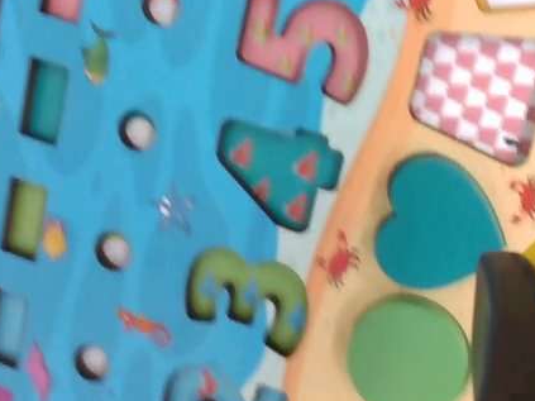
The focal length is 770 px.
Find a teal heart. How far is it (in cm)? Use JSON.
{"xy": [439, 224], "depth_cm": 21.6}
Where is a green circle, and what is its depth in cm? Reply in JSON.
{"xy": [407, 358], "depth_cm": 22.2}
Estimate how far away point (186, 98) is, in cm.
24.6
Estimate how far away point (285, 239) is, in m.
0.240
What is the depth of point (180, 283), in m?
0.255
